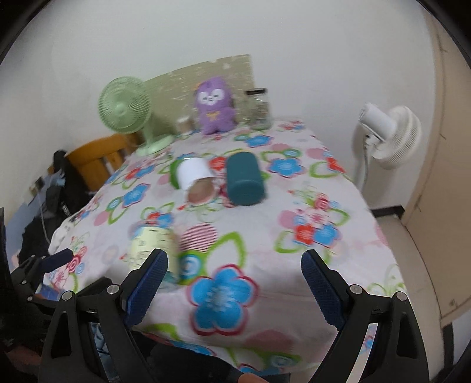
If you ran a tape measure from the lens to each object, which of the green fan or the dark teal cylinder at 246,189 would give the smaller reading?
The dark teal cylinder

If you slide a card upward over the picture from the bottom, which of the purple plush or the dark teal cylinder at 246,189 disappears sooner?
The dark teal cylinder

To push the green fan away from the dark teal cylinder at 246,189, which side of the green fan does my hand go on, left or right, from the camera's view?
Right

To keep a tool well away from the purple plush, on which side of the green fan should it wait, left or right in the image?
Left

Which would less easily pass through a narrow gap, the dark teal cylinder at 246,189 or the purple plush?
The purple plush

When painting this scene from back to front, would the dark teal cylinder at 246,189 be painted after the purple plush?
Yes

